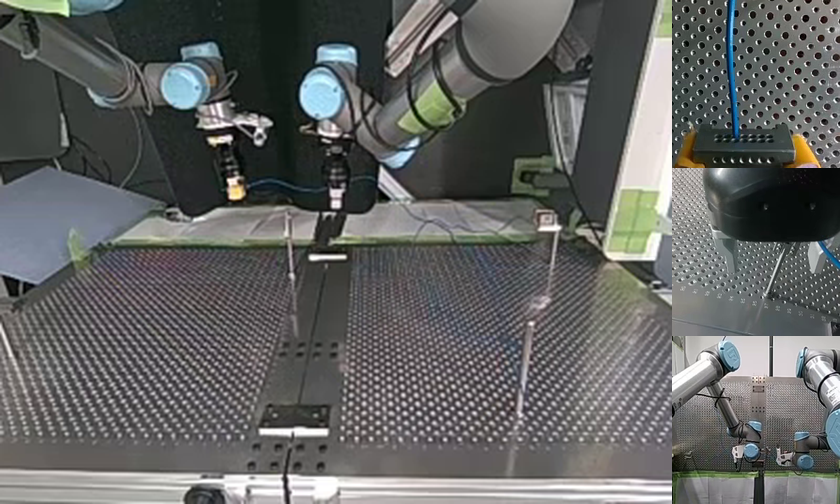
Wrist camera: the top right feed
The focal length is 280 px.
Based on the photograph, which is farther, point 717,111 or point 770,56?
point 717,111

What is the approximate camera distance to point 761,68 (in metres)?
0.347

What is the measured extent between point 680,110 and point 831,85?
0.193m

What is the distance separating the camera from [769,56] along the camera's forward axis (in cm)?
34.2

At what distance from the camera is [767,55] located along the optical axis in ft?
1.122

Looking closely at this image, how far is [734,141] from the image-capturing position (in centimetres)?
11.9

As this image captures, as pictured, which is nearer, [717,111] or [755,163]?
[755,163]

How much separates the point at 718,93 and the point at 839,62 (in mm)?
151

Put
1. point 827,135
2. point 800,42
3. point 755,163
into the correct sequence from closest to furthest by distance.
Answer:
point 755,163, point 800,42, point 827,135

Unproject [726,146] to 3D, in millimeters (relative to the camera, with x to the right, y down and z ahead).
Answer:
(-12, 26, 115)

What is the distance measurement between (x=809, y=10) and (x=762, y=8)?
53 mm

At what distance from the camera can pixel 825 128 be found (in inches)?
13.99

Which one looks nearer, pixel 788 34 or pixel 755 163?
pixel 755 163

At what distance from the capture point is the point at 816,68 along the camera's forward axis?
1.115 ft

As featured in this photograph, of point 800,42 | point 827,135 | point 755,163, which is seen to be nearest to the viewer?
point 755,163

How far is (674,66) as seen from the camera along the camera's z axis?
0.356 meters

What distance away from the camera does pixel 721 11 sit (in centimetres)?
34.0

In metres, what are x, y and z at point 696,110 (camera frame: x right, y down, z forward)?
(-0.078, 0.035, 0.367)

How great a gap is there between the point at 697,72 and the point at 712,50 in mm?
35

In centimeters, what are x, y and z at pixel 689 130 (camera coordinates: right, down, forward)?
(-9.0, 6.3, 37.4)

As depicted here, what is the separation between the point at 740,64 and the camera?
347 millimetres

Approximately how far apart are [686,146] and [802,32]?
242 mm

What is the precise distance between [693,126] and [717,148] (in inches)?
10.59
